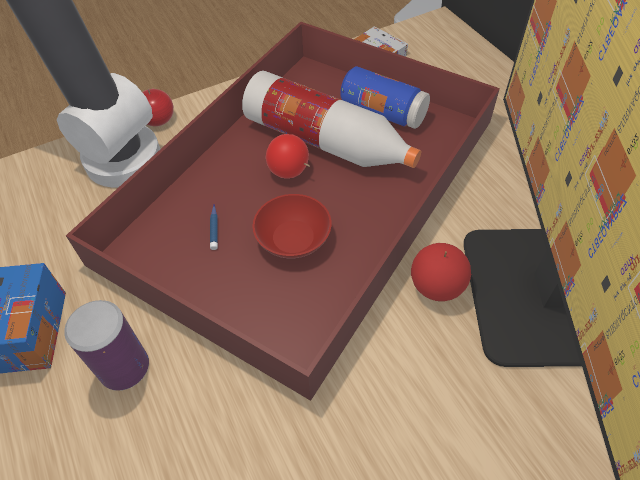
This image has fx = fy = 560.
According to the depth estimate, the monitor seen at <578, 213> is 635 millimetres from the camera.
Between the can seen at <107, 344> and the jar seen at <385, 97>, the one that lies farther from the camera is the jar.
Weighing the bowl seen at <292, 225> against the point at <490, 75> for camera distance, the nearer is the bowl seen at <292, 225>.
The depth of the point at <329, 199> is 906 millimetres.
